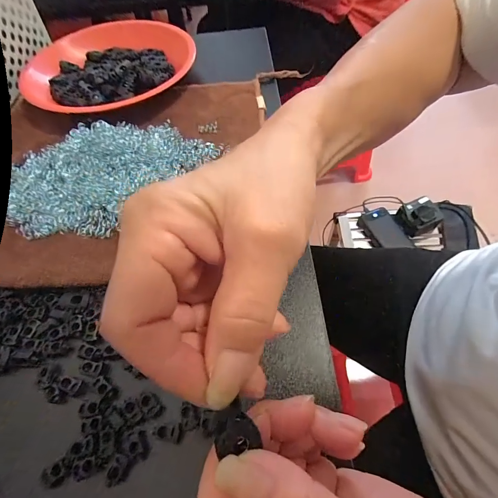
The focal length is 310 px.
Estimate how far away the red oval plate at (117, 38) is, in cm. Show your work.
Opposite edges: (18, 89), (195, 44)
True span ≈ 20.9 cm
Span in pixels = √((195 − 18)² + (89 − 44)²) = 183 px
Distance from the camera = focal length × true span / span in pixels = 310 × 20.9 / 183 = 35.4 cm
